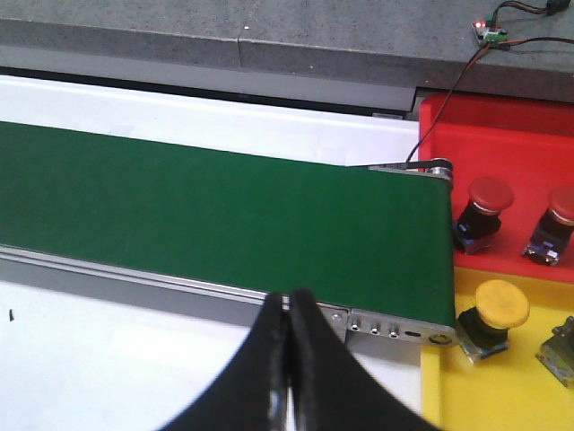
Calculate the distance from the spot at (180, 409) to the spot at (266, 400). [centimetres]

33.0 cm

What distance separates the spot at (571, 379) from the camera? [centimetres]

34.6 cm

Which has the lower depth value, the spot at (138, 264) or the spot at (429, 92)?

the spot at (138, 264)

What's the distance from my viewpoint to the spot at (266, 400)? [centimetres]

6.8 cm

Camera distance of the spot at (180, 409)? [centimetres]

35.8 cm

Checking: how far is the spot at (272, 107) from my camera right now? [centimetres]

60.3 cm

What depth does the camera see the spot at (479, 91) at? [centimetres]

51.6 cm

